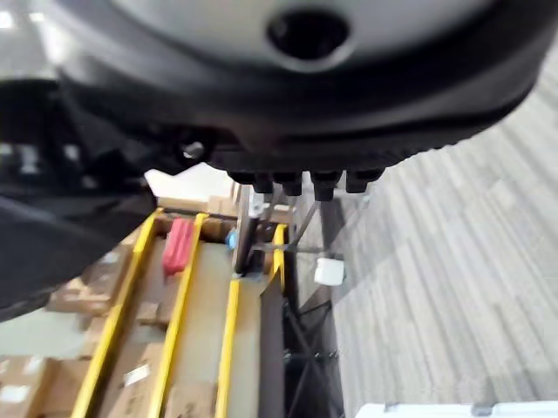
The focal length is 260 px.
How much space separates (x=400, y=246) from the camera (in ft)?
3.906

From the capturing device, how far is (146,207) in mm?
81

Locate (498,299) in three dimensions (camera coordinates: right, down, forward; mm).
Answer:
(638, 254, 787)

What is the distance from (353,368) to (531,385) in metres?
0.880

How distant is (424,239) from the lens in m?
1.070

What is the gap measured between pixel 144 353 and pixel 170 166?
2140 millimetres

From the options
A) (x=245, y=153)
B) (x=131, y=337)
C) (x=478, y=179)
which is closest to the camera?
(x=245, y=153)

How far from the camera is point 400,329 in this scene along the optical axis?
113.1 centimetres

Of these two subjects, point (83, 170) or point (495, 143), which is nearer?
point (83, 170)

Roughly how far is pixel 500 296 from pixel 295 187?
94.6 centimetres

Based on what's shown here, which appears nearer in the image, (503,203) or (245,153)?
(245,153)

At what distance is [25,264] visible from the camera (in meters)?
0.072

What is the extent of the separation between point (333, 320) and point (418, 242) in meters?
0.833

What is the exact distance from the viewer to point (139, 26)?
1.68 inches

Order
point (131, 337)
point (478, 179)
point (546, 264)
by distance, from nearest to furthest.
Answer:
1. point (546, 264)
2. point (478, 179)
3. point (131, 337)

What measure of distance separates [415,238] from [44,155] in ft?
3.994

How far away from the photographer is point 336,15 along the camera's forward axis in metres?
0.041

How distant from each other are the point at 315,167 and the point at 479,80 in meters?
0.043

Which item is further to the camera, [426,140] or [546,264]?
[546,264]

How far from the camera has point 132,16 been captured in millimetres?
42

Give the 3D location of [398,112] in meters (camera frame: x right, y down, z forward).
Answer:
(0.023, -0.021, 0.053)

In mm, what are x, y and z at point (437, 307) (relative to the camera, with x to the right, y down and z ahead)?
(561, 346, 976)

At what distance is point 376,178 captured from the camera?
4.53 inches
